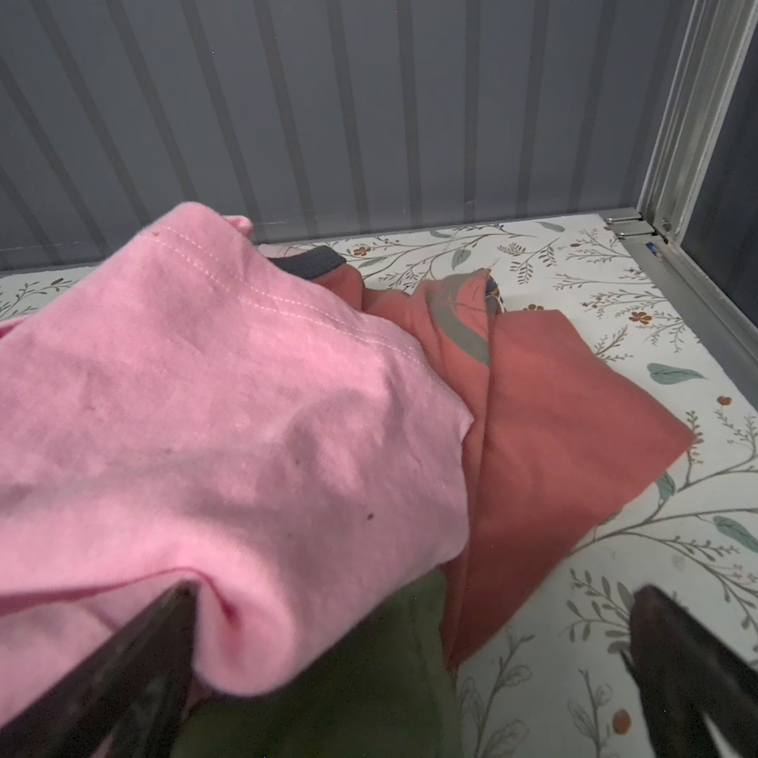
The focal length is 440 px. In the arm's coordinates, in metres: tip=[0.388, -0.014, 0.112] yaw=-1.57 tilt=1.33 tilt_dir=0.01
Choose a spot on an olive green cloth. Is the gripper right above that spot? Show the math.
Olive green cloth: pixel (354, 681)
Going straight down, the gripper lands at: (417, 674)
Error right in the picture ≈ -0.017 m
Error up in the picture ≈ -0.003 m
Picture right, in the arm's axes = (cos(yaw), sin(yaw)) = (cos(-1.57), sin(-1.57)) = (0.001, -1.000)
Picture up, in the arm's axes = (-sin(yaw), cos(yaw)) = (1.000, 0.001)
Move = error right × picture right + error up × picture up = -0.017 × (0.001, -1.000) + (-0.003) × (1.000, 0.001) = (-0.003, 0.017) m
Goal = tip + move = (0.388, -0.014) + (-0.003, 0.017) = (0.385, 0.003) m
Length of the move = √((-0.003)² + 0.017²) = 0.017 m
Lined up (within 0.02 m)? 0.017 < 0.02, so yes
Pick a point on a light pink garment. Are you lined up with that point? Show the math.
Light pink garment: pixel (154, 420)
Going straight down, the gripper lands at: (417, 674)
Error right in the picture ≈ -0.074 m
Error up in the picture ≈ 0.047 m
Picture right, in the arm's axes = (cos(yaw), sin(yaw)) = (cos(-1.57), sin(-1.57)) = (0.001, -1.000)
Picture up, in the arm's axes = (-sin(yaw), cos(yaw)) = (1.000, 0.001)
Move = error right × picture right + error up × picture up = -0.074 × (0.001, -1.000) + 0.047 × (1.000, 0.001) = (0.047, 0.074) m
Goal = tip + move = (0.388, -0.014) + (0.047, 0.074) = (0.435, 0.060) m
Length of the move = √(0.047² + 0.074²) = 0.088 m
Lined up (within 0.02 m)? 0.088 ≥ 0.02, so no
